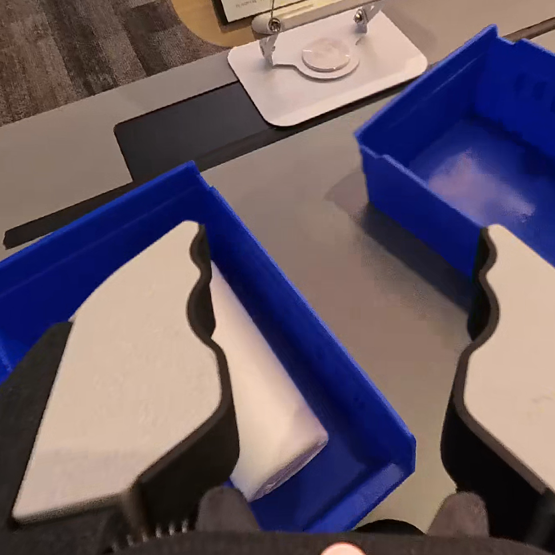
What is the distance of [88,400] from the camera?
79 mm

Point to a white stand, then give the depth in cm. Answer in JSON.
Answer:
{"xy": [328, 71], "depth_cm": 55.9}

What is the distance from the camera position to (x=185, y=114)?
1.871 feet

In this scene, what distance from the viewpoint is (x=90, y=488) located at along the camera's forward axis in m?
0.067

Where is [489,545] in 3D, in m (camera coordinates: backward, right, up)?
(-0.051, 0.024, -0.030)

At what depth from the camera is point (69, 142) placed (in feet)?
1.875

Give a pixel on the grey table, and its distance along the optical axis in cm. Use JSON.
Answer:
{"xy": [316, 179], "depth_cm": 49.9}

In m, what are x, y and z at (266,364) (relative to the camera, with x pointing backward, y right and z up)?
(-0.349, -0.004, -0.064)

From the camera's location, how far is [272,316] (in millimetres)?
430

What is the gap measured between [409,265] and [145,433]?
394mm

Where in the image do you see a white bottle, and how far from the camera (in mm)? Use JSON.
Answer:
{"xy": [268, 409], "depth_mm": 328}

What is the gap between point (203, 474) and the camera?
7.5 centimetres

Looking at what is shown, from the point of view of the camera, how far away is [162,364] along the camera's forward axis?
0.276 feet

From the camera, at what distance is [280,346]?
421 millimetres

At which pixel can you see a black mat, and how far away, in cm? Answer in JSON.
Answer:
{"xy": [180, 131], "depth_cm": 55.8}

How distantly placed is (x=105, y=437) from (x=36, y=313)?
39.4 centimetres
